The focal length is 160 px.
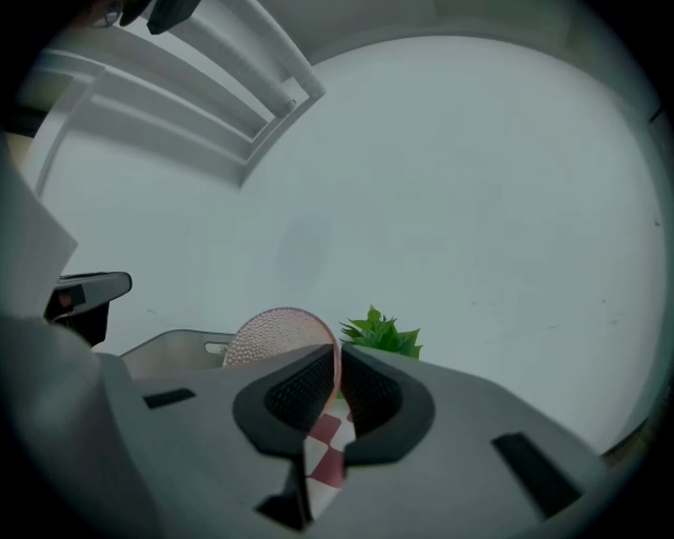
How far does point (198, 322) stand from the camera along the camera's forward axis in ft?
1.92

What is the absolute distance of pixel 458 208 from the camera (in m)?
0.34

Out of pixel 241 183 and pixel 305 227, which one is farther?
pixel 241 183

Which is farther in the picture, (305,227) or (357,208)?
(305,227)

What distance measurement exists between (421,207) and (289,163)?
57.4 centimetres

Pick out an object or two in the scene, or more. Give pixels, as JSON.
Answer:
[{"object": "dotted pink wall", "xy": [276, 335]}]

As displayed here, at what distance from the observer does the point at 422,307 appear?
36.7 centimetres

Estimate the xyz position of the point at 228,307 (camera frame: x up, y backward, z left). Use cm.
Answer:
(-24.0, -73.9, 59.4)

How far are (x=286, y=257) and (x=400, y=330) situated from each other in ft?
1.47

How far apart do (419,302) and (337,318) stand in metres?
0.24

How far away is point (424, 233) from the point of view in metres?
0.38

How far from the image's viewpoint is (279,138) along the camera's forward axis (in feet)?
2.19

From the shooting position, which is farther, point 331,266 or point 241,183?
point 241,183

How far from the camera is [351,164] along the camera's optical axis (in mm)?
479

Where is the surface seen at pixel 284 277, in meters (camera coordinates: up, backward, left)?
(-0.051, -0.568, 0.197)

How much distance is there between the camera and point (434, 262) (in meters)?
0.36

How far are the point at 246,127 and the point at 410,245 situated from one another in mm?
1183

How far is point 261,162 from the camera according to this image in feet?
2.33
